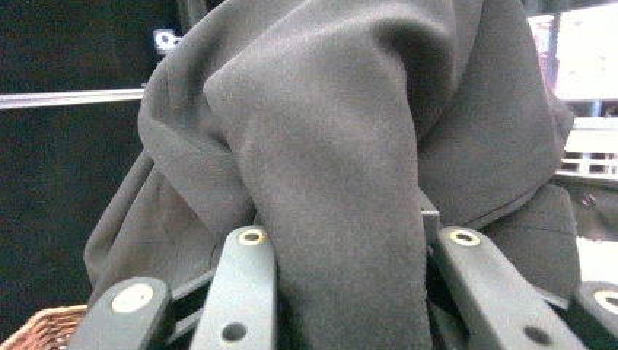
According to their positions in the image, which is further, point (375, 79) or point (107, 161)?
point (107, 161)

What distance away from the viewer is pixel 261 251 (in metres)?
0.07

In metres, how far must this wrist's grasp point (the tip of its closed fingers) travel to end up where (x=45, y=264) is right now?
1.30

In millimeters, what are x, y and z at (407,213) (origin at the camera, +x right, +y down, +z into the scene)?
(20, 8, 64)

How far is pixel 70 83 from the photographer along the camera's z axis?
0.97 metres

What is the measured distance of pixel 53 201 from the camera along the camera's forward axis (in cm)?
101.4

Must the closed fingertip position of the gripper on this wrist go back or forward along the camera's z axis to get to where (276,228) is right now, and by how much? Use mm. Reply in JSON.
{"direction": "back", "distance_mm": 44}

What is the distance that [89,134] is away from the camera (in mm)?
1046

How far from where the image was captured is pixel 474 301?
0.180ft

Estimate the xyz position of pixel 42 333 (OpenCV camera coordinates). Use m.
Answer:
(-0.366, 0.219, 0.435)

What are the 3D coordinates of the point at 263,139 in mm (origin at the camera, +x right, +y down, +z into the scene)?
(-10, -8, 73)

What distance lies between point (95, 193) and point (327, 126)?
1.27m

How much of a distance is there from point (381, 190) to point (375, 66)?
2.7 cm

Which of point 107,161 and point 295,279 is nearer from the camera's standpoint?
point 295,279

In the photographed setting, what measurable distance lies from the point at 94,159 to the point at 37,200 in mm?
198

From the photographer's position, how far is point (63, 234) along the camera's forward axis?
3.453 feet

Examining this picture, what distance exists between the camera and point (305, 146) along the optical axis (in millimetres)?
69

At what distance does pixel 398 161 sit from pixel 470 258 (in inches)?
0.97

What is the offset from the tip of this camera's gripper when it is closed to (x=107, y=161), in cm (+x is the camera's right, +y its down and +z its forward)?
(-71.2, -5.4, 98.7)

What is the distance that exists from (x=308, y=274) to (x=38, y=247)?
130.2 cm

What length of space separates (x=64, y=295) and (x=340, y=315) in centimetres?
138.8

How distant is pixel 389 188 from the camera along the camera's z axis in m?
0.07

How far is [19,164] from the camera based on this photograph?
937 mm

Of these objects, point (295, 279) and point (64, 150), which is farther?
point (64, 150)

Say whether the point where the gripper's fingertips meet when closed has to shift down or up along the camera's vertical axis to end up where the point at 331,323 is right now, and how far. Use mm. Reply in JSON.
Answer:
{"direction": "down", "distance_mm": 22}
